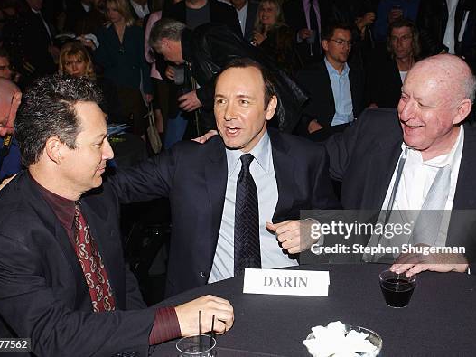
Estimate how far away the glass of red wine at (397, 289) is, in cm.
208.6
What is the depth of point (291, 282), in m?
2.191
